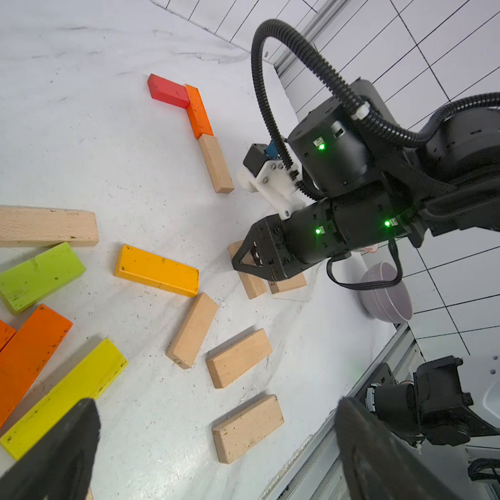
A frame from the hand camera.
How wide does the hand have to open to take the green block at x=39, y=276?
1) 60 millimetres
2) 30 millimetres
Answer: 2)
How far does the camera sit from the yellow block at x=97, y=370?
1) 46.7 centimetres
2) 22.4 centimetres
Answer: 2)
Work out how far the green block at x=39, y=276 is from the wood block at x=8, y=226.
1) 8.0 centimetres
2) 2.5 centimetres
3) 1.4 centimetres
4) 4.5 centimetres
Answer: 4)
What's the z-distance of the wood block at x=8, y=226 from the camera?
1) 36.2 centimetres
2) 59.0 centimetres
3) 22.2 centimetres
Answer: 3)
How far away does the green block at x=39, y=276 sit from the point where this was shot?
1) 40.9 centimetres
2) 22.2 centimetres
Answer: 2)
